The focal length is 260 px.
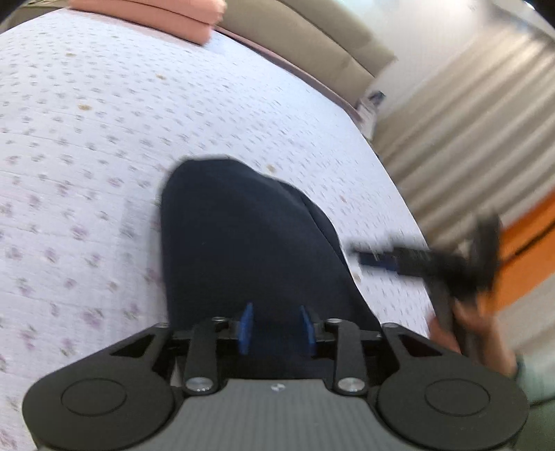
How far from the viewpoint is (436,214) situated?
4.749 ft

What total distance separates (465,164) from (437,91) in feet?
2.355

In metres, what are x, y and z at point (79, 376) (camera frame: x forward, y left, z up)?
(0.050, 0.056, -0.037)

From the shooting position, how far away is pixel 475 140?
1.224 m

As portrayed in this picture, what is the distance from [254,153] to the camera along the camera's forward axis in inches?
18.78

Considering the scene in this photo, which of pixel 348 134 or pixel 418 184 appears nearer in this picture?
pixel 348 134

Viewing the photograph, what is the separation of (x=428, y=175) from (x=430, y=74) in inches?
39.13

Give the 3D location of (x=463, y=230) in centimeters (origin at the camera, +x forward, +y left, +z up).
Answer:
(127.3, -112.9, 9.1)

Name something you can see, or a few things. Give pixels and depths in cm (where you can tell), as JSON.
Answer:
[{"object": "dark navy garment", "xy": [242, 243]}, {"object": "flowered bedspread", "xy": [86, 156], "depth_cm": 23.4}, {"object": "striped curtain", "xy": [468, 121], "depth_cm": 126.0}]

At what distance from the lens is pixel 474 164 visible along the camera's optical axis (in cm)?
123.7

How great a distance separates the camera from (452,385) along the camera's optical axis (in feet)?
0.165

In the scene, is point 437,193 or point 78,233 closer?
point 78,233

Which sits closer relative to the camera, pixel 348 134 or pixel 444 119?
pixel 348 134

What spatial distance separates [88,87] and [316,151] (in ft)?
1.973

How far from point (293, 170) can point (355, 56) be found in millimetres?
1422

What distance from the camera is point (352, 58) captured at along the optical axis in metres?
1.326

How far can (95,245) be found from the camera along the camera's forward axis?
0.669 feet

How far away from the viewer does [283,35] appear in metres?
1.113
